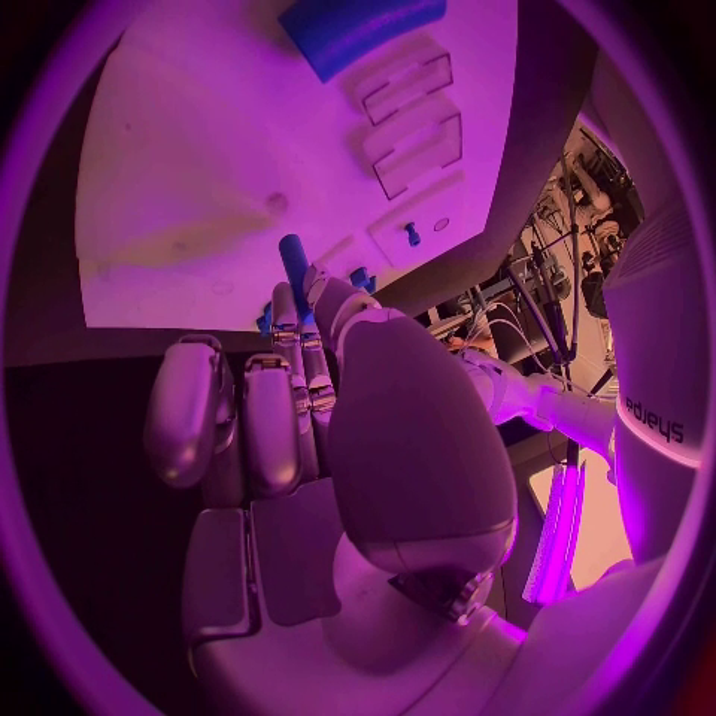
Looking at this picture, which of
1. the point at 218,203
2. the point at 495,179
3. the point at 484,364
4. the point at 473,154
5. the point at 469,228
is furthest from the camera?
the point at 484,364

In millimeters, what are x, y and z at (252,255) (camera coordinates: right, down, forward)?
(-94, -77, 167)

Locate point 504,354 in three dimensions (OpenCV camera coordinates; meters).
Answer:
(1.114, -0.016, 1.215)

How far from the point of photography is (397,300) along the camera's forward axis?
0.465 m

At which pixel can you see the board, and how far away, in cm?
[225,166], 8.7 cm

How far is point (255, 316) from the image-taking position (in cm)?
26.9

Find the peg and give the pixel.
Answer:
[294, 267]

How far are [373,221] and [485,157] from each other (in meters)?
0.134

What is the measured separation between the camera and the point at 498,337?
123.3cm

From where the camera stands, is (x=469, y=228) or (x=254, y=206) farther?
(x=469, y=228)

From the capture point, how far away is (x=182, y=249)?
11.9cm

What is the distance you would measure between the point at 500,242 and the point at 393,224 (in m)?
0.337

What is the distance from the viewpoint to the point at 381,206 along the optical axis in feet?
0.568

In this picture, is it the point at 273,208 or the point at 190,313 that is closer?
the point at 273,208

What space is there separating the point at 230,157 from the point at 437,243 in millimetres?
279

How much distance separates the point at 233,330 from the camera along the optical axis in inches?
10.95

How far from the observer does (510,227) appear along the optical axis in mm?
293

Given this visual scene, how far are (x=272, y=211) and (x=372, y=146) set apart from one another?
0.084 m

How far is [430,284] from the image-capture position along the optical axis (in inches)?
17.44
